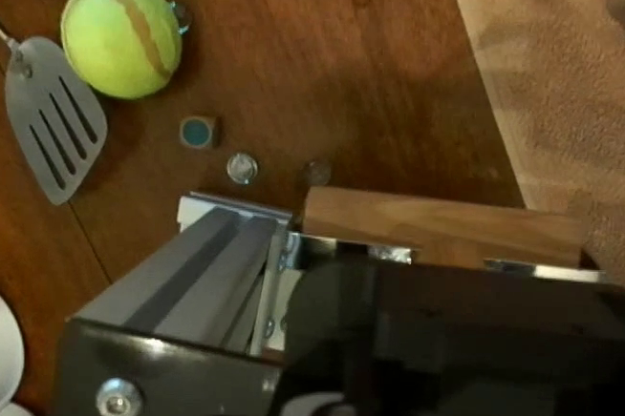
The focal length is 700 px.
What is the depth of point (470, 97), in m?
0.43
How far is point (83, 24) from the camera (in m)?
0.37
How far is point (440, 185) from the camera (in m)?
0.45
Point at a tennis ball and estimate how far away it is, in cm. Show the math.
Location: (121, 43)
Edges: (67, 57), (174, 14)
Apparent size = sqrt((174 - 67)**2 + (57 - 14)**2) = 115 px
Real size ~ 6.2 cm
Distance from the camera = focal length * real size / apparent size = 700 * 6.2 / 115 = 37.7 cm
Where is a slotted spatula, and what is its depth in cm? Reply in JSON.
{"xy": [53, 110], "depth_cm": 41.5}
